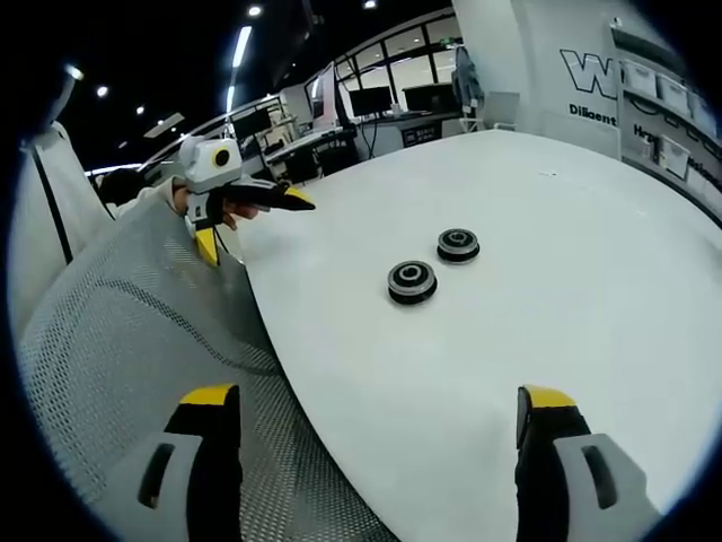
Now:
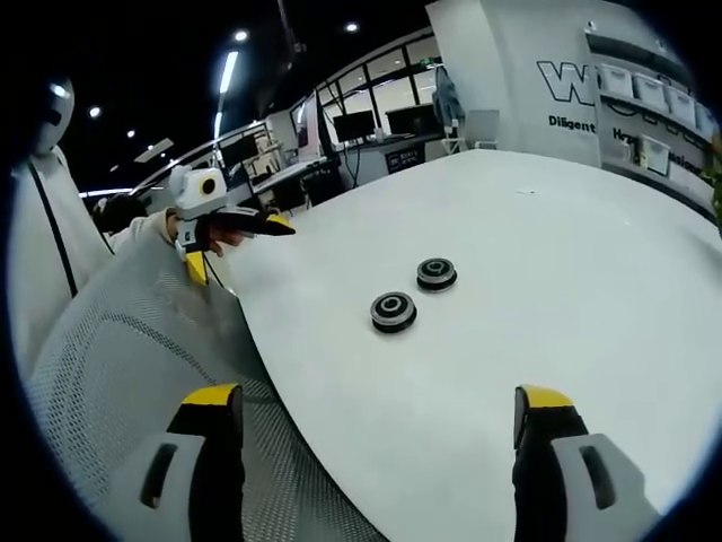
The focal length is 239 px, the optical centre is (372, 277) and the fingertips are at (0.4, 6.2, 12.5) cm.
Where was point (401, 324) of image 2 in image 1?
[420, 295]
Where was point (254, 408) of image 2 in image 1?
[257, 380]
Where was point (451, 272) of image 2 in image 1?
[474, 244]
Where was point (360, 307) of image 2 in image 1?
[376, 276]
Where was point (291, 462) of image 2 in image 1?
[293, 439]
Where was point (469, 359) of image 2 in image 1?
[490, 338]
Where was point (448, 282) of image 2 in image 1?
[470, 255]
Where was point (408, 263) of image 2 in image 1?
[428, 234]
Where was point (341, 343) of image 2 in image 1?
[353, 314]
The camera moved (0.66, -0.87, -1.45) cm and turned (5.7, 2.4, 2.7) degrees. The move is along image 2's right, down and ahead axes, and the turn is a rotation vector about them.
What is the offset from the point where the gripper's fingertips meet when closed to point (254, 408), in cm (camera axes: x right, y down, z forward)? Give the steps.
Same point in image 1: (257, 380)
Lens distortion: too large to triangulate
Depth by eye ≈ 17.6 cm
Right of the camera ≈ -10.8 cm
Down from the camera ≈ 12.0 cm
From the fingertips = (right, down, depth) - fingertips = (-10.8, 12.0, 17.6) - (0.4, 6.2, 12.5) = (-11.2, 5.8, 5.1) cm
Would closing now pinch that exact spot? no
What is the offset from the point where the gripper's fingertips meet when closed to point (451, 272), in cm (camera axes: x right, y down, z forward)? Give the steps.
Same point in image 1: (474, 244)
Lens distortion: small
Corrected for the turn = (474, 244) rotated by (-5.7, -2.4, -2.7) degrees = (460, 264)
Shift in x = 460 - 451 = 9 px, too small to triangulate
Depth by eye ≈ 24.6 cm
Right of the camera ≈ 8.5 cm
Down from the camera ≈ -0.5 cm
From the fingertips = (right, down, depth) - fingertips = (8.5, -0.5, 24.6) - (0.4, 6.2, 12.5) = (8.1, -6.7, 12.1) cm
Would closing now pinch that exact spot? no
